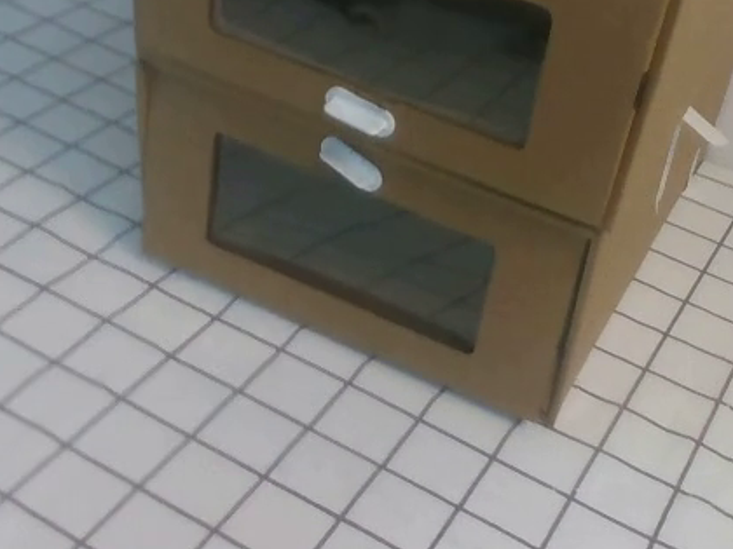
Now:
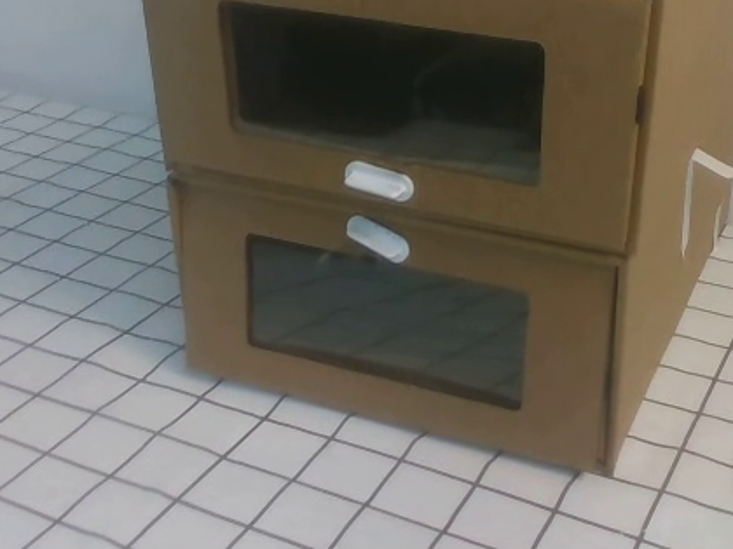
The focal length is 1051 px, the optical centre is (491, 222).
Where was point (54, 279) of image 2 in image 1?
[11, 124]
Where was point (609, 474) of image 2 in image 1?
[550, 425]
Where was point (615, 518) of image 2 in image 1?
[550, 472]
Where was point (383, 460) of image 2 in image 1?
[330, 381]
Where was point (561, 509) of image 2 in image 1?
[499, 457]
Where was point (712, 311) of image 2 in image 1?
[675, 257]
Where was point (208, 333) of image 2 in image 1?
[166, 223]
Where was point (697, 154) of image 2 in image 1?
[687, 113]
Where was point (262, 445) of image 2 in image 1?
[211, 347]
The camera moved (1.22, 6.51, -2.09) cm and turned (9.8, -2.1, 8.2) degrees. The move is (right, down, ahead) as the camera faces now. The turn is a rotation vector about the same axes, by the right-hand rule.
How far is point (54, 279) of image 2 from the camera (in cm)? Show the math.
Match in image 1: (11, 124)
Lens distortion: small
Corrected for the turn = (11, 124) rotated by (-9.8, 2.1, -8.2) degrees = (59, 370)
Parallax in y = 370 - 279 = 91 px
Pixels from centre = 370 - 222 = 148 px
Depth = (focal length × move down - pixels from centre × move ahead) / parallax = (1051 × 6.51 - 148 × (-2.09)) / 91 = (6842.01 - (-309.32)) / 91 = 7151.33 / 91 = 78.6 cm
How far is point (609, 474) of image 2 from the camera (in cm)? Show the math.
Match in image 1: (550, 425)
Lens distortion: small
Corrected for the turn = (550, 425) rotated by (-9.8, 2.1, -8.2) degrees = (636, 606)
Parallax in y = 606 - 474 = 132 px
Pixels from centre = 606 - 222 = 384 px
Depth = (focal length × move down - pixels from centre × move ahead) / parallax = (1051 × 6.51 - 384 × (-2.09)) / 132 = (6842.01 - (-802.56)) / 132 = 7644.57 / 132 = 57.9 cm
